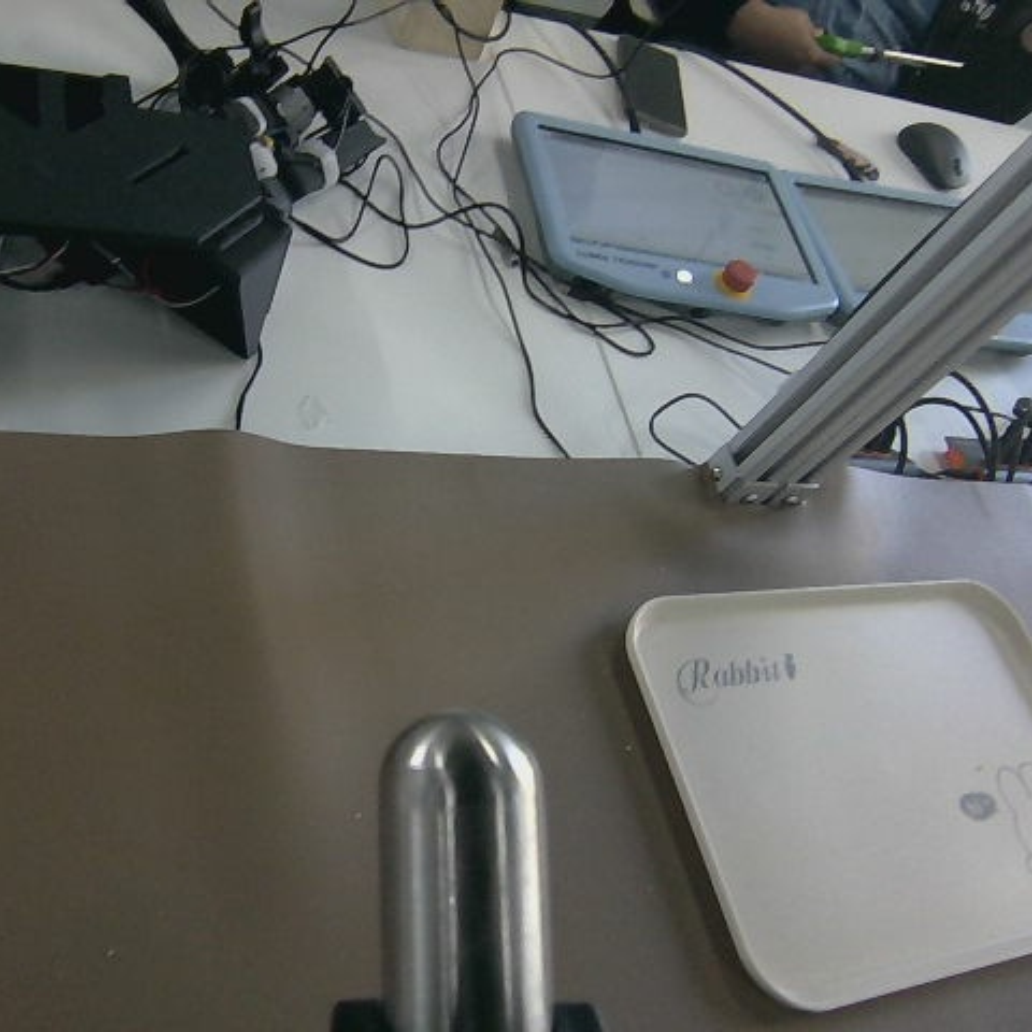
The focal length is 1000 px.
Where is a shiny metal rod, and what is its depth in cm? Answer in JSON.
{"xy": [465, 871], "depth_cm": 12.0}
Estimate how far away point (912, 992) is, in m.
0.50
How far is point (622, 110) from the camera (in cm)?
106.7
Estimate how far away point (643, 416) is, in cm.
82.0
